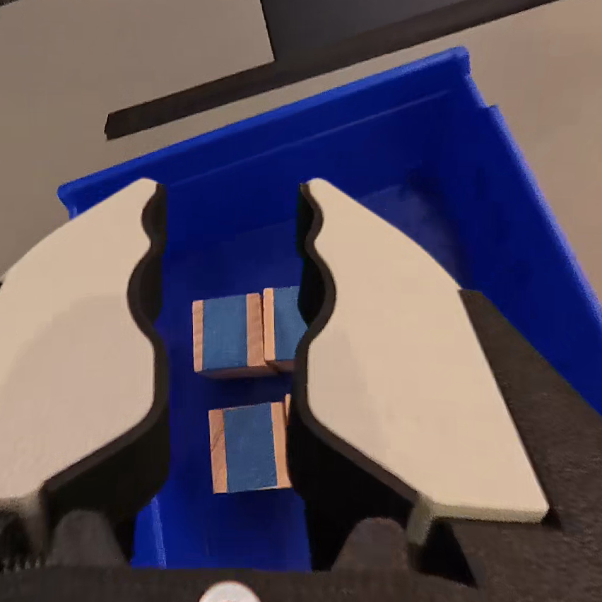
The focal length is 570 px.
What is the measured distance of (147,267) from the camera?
3.79 inches

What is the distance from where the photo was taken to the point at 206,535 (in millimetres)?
321

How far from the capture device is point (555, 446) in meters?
0.08

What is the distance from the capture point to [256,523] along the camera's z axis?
1.045 ft

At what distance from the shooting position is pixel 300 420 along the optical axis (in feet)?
0.25

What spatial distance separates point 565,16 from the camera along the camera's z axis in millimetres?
362

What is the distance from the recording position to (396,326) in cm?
9.0

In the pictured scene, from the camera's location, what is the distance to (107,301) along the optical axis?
88mm

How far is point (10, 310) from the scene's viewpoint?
0.08 meters
